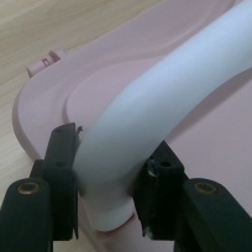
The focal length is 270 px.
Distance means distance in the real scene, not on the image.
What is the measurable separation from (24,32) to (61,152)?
0.812 feet

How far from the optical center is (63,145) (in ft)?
0.29

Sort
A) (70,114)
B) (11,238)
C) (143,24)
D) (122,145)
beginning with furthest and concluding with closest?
(143,24) > (70,114) > (122,145) > (11,238)

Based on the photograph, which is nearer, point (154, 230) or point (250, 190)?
point (154, 230)

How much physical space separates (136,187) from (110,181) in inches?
0.41

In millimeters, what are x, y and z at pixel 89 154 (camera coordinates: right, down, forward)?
(-11, 9, 79)

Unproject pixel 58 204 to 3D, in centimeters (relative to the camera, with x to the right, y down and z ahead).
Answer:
(-1.9, 2.2, 7.4)

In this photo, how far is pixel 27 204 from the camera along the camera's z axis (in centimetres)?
6.2

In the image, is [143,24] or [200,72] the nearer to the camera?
[200,72]

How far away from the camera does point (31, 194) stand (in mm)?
65

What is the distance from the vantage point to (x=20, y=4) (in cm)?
29.0

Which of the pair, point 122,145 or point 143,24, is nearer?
point 122,145

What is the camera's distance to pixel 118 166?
0.08 m

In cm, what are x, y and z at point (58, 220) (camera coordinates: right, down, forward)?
(-1.9, 2.7, 7.4)

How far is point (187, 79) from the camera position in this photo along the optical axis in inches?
3.17

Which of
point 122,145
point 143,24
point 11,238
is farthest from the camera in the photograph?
point 143,24

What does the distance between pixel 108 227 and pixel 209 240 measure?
46 mm

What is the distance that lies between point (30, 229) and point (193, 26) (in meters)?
0.14

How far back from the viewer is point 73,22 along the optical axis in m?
0.31

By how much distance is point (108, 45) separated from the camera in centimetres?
13.0

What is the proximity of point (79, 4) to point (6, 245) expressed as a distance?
0.32 m

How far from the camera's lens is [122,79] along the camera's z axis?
128mm

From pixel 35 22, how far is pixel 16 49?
40mm
